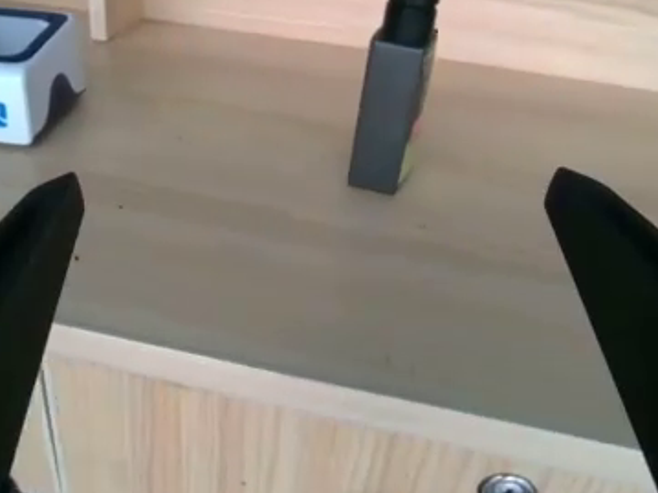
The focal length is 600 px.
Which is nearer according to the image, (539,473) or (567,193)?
(567,193)

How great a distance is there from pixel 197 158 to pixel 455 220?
0.186 metres

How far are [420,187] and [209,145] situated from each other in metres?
0.160

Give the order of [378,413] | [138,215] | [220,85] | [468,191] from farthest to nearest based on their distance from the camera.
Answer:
[220,85] > [468,191] > [138,215] > [378,413]

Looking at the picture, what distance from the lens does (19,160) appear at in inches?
15.48

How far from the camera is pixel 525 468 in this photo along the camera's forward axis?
0.279m

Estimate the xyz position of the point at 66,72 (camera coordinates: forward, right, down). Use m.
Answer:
(0.452, -0.207, -0.137)

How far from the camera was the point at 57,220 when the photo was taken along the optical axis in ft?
0.335

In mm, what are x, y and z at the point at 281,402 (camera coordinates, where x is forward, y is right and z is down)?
(277, -22, 71)

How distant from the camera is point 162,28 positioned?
2.255ft

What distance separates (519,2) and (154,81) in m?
0.395

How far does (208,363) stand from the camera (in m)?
0.274

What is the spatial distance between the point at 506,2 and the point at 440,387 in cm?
51.4

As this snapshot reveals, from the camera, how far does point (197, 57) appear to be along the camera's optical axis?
61.4 cm

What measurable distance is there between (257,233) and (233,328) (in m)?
0.083

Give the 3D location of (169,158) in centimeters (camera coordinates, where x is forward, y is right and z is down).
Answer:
(42.4, -11.5, -6.3)

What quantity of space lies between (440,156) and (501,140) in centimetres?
7.5

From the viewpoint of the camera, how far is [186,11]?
70.5cm

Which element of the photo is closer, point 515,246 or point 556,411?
point 556,411

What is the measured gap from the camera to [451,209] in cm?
41.4

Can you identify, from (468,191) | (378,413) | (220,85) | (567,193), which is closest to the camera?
(567,193)

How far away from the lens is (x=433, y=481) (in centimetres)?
29.4

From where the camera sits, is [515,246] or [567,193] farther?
[515,246]
